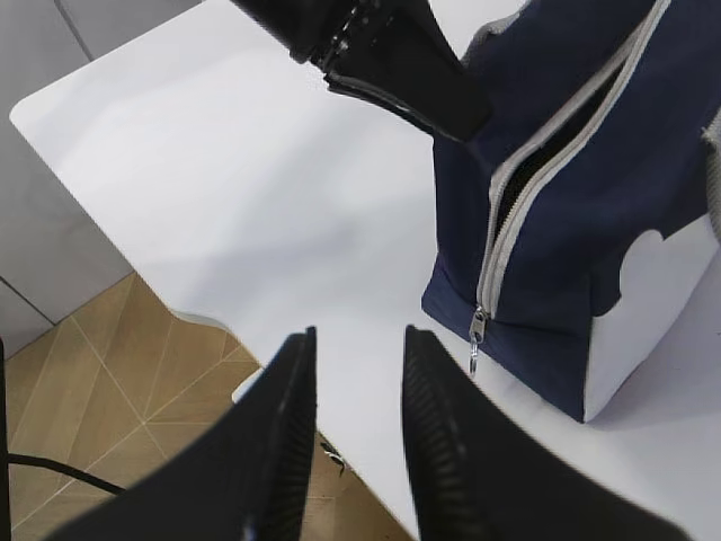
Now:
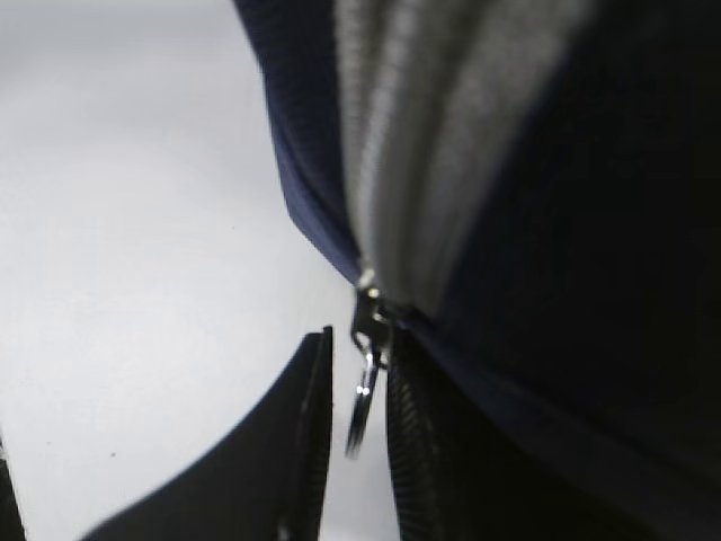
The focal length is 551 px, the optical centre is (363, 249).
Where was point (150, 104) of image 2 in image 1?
[322, 282]
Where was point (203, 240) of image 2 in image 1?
[373, 337]
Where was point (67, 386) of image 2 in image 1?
[340, 414]
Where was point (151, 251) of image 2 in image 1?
[352, 348]
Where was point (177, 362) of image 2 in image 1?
[384, 391]
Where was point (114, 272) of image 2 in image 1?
[339, 361]
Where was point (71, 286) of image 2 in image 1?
[323, 373]
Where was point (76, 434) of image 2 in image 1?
[353, 431]
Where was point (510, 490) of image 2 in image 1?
on the gripper
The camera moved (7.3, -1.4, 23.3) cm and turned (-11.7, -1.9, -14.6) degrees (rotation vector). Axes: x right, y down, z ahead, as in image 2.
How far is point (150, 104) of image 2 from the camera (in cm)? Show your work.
Same point in image 1: (322, 282)
Lens distortion: small
With the camera's turn undone = (322, 282) rotated by (11.7, 1.9, 14.6) degrees = (347, 161)
Parallax in x = 347 − 150 = 197 px
Pixels from centre = 347 − 363 = -16 px
Depth = (focal length × move right − pixels from centre × move ahead) ÷ parallax = (551 × 7.3 − (-16) × 23.3) ÷ 197 = (4022.3 − (-372.8)) ÷ 197 = 4395.1 ÷ 197 = 22.3 cm
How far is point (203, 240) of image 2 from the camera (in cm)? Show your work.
Same point in image 1: (373, 337)
Lens distortion: small
With the camera's turn undone = (373, 337) rotated by (11.7, 1.9, 14.6) degrees = (383, 227)
Parallax in x = 383 − 203 = 180 px
Pixels from centre = 383 − 363 = 20 px
Depth = (focal length × move right − pixels from centre × move ahead) ÷ parallax = (551 × 7.3 − 20 × 23.3) ÷ 180 = (4022.3 − 466) ÷ 180 = 3556.3 ÷ 180 = 19.8 cm
